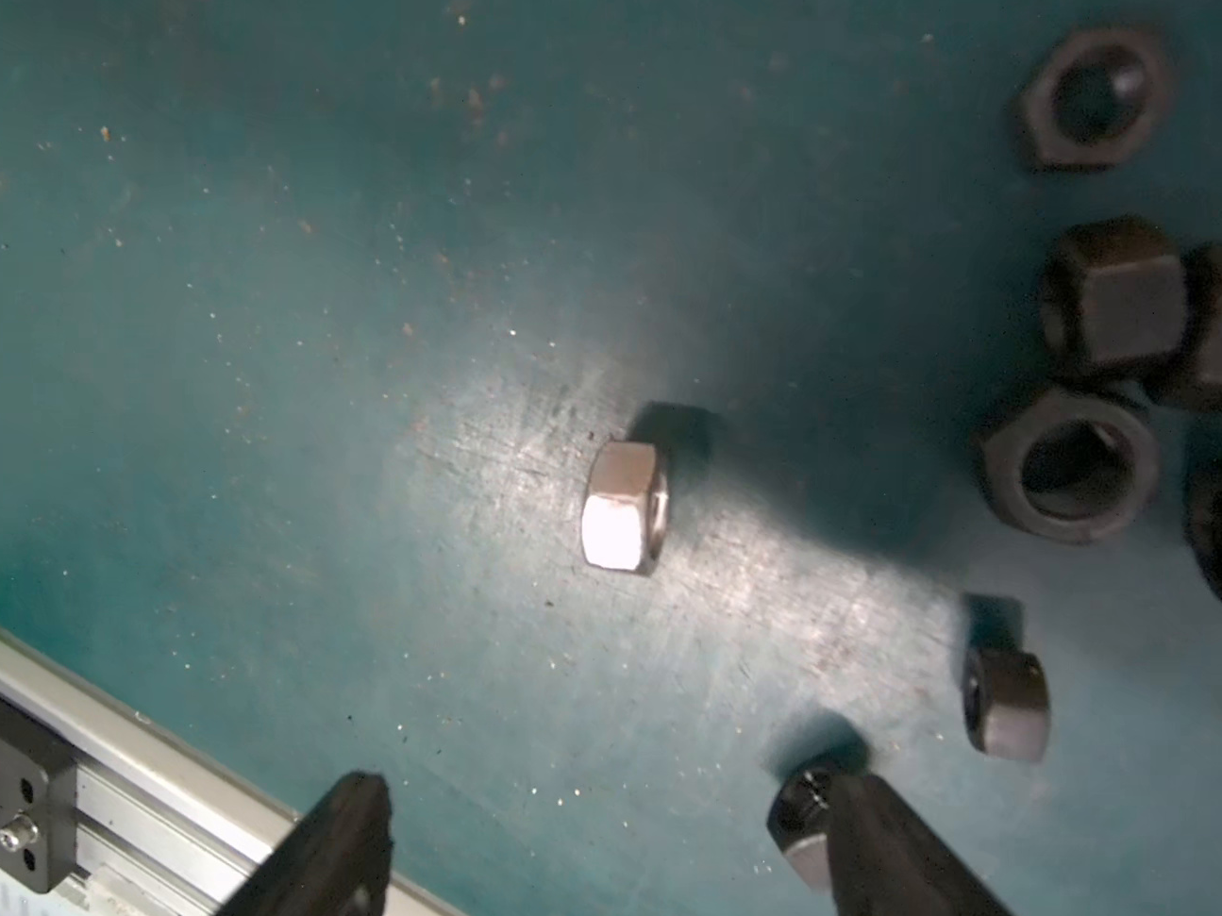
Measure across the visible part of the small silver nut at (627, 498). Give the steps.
Actual size ≈ 2.5 cm
Opposite edges: (617, 570), (636, 442)
Size in pixels = √((636 - 617)² + (570 - 442)²) = 129 px
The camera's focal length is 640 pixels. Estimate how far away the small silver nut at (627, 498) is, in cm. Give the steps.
Depth = focal length · actual size / size in pixels = 640 · 2.5 / 129 = 12.4 cm
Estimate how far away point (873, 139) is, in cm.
11.1
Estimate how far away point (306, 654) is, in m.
0.184
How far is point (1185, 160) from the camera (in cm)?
10.0
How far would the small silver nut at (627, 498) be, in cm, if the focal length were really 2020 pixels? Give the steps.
Depth = focal length · actual size / size in pixels = 2020 · 2.5 / 129 = 39.1 cm
